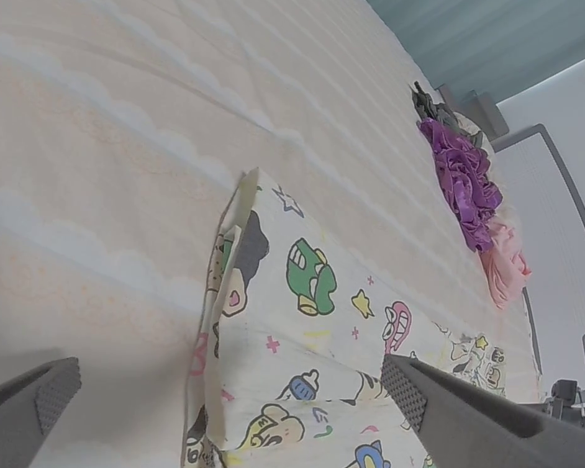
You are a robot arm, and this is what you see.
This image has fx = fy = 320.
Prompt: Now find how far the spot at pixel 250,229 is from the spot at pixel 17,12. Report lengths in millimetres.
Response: 180 millimetres.

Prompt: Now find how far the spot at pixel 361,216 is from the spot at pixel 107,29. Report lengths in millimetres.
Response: 257 millimetres.

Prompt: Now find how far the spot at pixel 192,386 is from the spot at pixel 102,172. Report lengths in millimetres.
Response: 103 millimetres.

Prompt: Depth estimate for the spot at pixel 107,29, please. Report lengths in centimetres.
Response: 14.9 centimetres.

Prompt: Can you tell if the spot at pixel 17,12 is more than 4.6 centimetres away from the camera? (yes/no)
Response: Yes.

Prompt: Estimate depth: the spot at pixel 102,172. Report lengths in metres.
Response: 0.126 metres.

